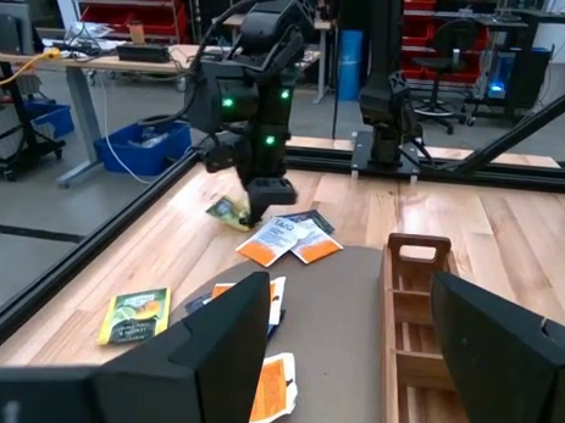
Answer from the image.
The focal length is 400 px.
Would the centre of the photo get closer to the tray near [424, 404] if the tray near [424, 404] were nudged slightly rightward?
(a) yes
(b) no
b
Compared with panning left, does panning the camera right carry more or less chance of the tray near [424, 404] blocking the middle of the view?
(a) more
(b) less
a
